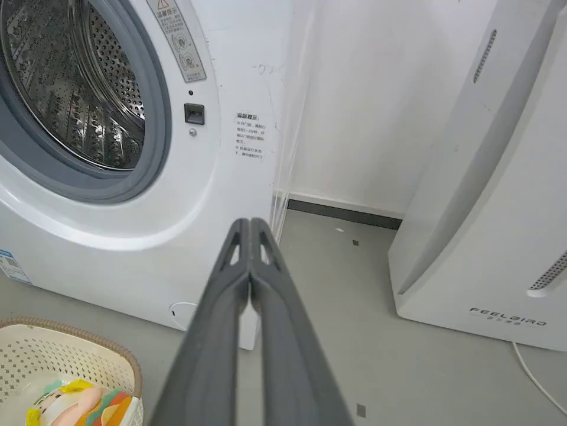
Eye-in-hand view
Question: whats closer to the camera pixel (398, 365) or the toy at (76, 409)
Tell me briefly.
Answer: Going with the toy at (76, 409).

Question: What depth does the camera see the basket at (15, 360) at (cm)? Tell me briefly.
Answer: Somewhere near 44.4 cm.

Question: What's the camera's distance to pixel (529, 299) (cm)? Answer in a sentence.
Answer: The camera is 59.1 cm from pixel (529, 299).

